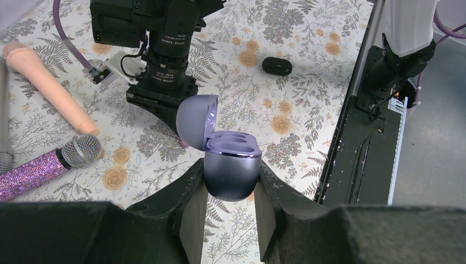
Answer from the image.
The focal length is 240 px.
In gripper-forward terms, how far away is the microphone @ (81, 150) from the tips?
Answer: 14 cm
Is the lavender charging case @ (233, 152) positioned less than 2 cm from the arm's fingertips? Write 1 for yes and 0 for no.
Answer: 0
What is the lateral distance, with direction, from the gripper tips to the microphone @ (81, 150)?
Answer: 24 cm to the left
